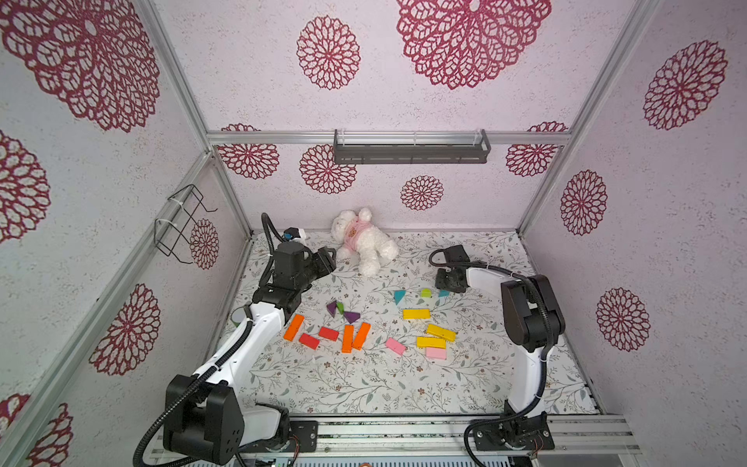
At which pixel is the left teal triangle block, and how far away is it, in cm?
(399, 294), 103.4 cm
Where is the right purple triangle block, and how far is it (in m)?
(351, 316), 0.968 m
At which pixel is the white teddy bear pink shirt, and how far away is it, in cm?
(356, 234), 111.2 cm
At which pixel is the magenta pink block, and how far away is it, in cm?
(392, 344), 91.3 cm
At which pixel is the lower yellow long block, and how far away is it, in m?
(421, 341), 0.921 m
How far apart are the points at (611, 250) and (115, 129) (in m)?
1.282
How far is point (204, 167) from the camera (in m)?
0.912
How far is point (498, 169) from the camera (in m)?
1.070
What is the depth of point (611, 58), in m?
0.777
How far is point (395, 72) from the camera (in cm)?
81.4
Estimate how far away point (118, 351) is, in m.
0.645
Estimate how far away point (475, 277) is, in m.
0.736
